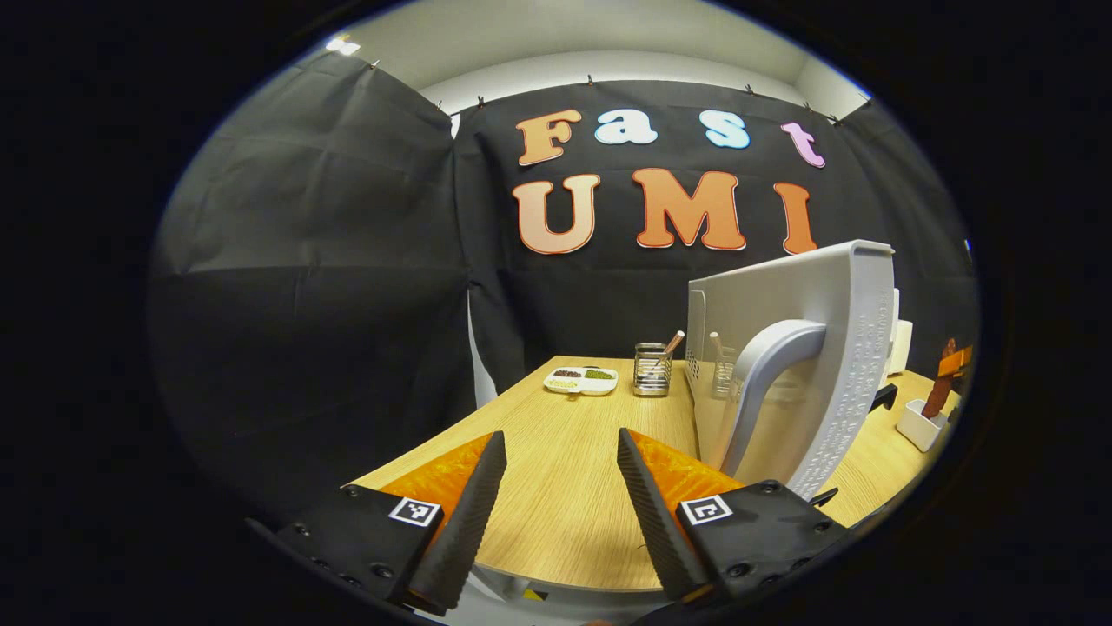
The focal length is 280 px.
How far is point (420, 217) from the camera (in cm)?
81.1
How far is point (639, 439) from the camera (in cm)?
12.8
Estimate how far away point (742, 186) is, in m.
0.677
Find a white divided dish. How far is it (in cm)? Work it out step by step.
Location: (585, 385)
Endpoints: (545, 379), (617, 382)
Size in pixels = √((617 - 545)² + (382 - 379)²) = 72 px
Physical size ≈ 16.9 cm
Distance = focal length × physical size / size in pixels = 280 × 16.9 / 72 = 65.7 cm
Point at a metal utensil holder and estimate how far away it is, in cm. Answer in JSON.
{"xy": [650, 357], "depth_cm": 55.9}
